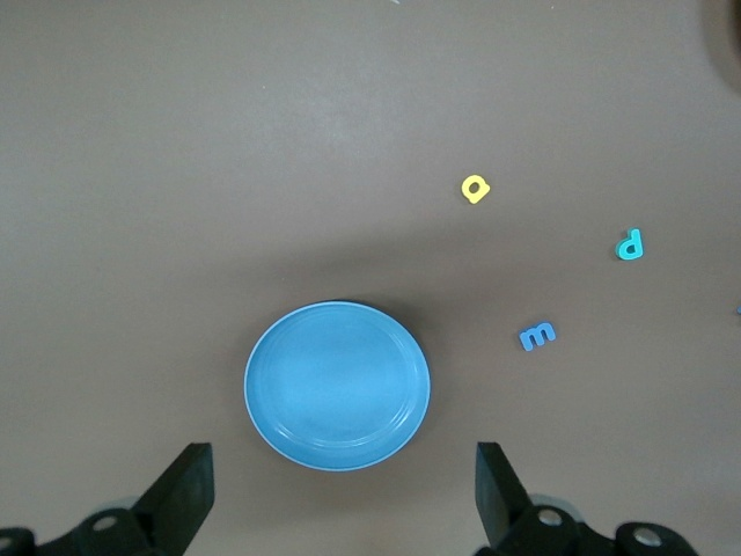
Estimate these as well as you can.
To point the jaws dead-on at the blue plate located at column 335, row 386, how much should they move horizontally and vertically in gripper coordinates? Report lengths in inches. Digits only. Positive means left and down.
[+1.3, +3.2]
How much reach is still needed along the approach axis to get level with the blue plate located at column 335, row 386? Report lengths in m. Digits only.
0.327
